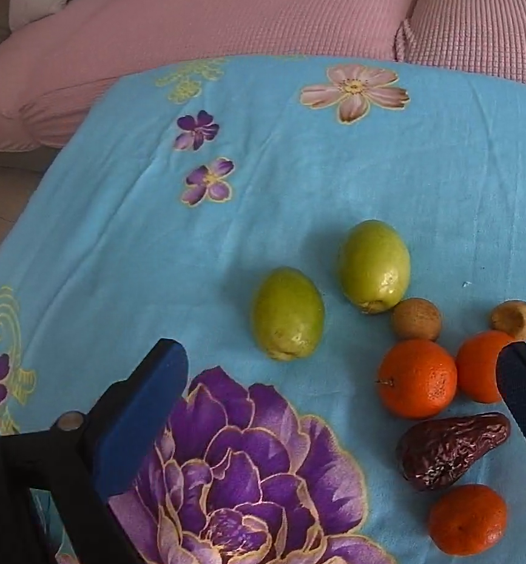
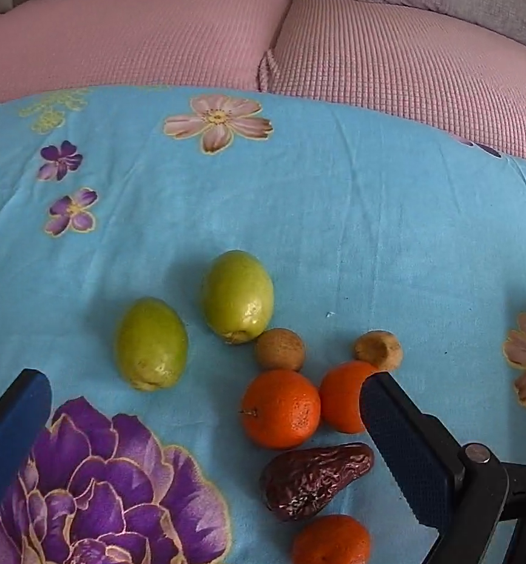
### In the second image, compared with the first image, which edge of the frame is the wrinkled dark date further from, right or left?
right

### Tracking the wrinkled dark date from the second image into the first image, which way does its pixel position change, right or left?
right

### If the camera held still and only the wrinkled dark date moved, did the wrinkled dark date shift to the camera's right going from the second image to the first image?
yes

